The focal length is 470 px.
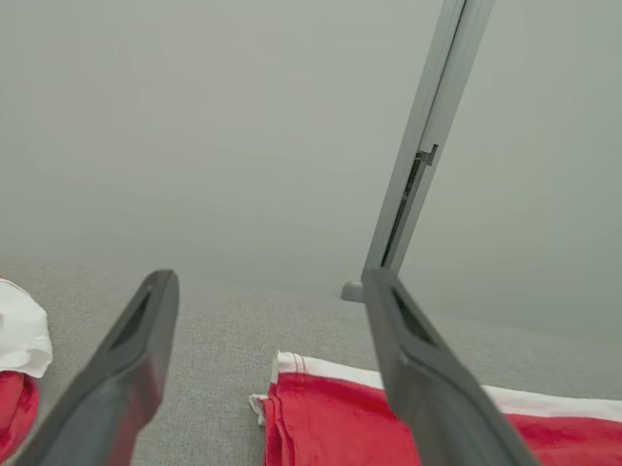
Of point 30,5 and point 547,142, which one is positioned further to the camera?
point 547,142

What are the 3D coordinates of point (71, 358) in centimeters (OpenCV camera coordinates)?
(-16.8, 8.8, 31.3)

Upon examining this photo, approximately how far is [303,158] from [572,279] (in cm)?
55.3

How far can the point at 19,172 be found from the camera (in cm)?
72.8

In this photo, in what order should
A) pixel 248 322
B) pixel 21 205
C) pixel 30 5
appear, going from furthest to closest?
pixel 21 205 → pixel 30 5 → pixel 248 322

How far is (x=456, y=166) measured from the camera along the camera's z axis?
79.2 cm

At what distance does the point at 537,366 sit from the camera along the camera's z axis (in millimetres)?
453

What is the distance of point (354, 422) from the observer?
0.947ft

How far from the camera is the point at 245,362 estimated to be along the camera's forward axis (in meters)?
0.351

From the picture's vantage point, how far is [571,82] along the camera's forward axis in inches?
29.78

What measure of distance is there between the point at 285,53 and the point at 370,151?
0.658 feet

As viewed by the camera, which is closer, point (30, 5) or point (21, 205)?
point (30, 5)

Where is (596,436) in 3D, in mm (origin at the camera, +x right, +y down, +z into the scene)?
(189, 135, 312)

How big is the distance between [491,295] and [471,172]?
247 mm

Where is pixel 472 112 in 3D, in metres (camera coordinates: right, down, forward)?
(0.253, -0.189, 0.761)

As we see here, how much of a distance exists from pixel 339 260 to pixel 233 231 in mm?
195

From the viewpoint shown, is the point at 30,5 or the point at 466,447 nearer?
the point at 466,447

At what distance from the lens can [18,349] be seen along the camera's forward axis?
0.876ft

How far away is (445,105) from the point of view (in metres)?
0.754

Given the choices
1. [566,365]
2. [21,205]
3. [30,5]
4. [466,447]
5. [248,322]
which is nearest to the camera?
[466,447]

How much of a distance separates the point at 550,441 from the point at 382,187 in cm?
53.5

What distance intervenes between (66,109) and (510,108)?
27.20 inches

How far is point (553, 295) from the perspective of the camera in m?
0.903
